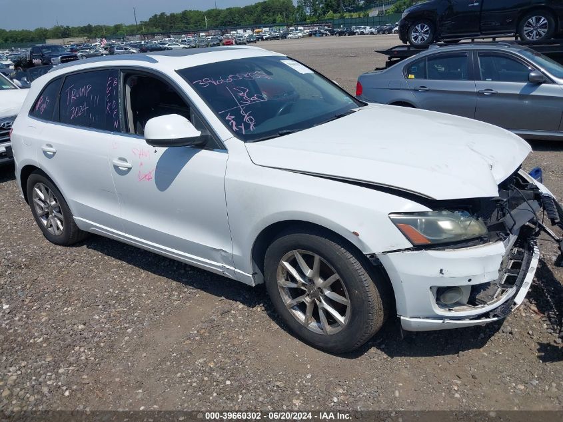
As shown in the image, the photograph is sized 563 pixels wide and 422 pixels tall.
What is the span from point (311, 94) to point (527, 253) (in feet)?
6.66

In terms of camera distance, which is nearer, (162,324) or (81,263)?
(162,324)

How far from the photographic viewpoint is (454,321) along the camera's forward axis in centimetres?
270

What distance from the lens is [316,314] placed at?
3.28 metres

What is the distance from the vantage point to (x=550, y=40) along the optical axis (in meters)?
8.70

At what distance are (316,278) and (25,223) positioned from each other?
14.4 ft

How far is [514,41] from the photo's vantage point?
912cm

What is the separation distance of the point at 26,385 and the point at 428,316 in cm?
255

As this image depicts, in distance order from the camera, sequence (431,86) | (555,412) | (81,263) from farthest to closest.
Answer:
1. (431,86)
2. (81,263)
3. (555,412)

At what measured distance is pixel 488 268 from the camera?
2613mm

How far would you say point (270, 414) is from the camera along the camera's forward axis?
275 centimetres

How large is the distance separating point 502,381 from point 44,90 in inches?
179

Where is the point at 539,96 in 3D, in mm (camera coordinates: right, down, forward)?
(3605, -1602, 6848)

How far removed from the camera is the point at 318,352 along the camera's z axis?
10.5ft

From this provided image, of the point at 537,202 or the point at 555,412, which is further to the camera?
the point at 537,202

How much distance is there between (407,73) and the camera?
7824 mm

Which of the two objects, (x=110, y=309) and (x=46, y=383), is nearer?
(x=46, y=383)

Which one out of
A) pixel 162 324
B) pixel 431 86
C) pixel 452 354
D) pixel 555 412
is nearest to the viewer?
pixel 555 412

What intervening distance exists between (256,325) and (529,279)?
5.97ft

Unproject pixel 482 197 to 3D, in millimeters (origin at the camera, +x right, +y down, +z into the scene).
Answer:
(1079, -75, 2627)

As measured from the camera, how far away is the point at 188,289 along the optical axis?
13.4ft

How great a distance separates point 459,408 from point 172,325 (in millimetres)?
2035

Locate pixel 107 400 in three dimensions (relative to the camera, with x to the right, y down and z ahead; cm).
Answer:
(-105, 114, 295)
